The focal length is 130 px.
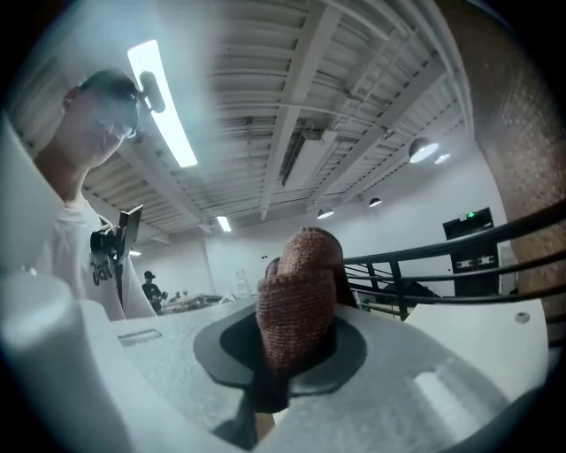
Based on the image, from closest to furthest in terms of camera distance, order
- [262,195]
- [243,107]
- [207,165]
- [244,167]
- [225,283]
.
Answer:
[243,107] → [207,165] → [244,167] → [262,195] → [225,283]

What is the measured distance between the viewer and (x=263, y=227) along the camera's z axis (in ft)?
15.918

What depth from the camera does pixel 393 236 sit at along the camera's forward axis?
5132 mm

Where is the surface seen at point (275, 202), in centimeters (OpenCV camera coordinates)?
(-30.1, -90.4, 447.4)

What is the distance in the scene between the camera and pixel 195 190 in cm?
245.1

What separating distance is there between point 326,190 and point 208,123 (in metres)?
3.411

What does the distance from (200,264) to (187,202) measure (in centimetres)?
252.3

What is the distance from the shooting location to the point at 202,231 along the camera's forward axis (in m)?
4.279

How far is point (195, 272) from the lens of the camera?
3.930 metres

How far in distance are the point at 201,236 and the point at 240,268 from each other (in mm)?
1764

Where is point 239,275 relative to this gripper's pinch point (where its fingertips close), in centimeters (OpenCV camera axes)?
(-149.8, 150.5, 411.4)

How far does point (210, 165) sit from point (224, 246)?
2.956 m

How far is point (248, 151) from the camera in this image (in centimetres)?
201.2

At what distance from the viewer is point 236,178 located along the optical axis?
2.614m

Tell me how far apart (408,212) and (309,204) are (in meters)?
3.947

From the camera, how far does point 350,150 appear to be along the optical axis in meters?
2.630

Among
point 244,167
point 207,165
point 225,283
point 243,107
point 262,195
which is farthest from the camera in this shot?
point 225,283

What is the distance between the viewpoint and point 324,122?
5.744 ft

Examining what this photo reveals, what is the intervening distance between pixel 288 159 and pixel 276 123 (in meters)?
0.983

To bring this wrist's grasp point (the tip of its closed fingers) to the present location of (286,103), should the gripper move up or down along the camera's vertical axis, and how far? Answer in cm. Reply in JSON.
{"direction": "up", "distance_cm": 128.4}

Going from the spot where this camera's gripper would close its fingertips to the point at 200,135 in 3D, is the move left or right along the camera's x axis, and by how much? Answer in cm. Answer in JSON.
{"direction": "left", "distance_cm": 111.1}

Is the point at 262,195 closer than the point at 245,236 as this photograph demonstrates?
Yes

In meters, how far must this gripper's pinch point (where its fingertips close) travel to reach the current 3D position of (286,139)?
1.974

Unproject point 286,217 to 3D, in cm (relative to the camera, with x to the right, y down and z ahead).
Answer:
(6.5, -44.7, 511.4)

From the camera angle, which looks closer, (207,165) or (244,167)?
(207,165)

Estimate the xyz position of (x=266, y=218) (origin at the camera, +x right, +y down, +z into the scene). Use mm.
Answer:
(-660, -401, 4940)

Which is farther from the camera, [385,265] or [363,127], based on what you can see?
[385,265]
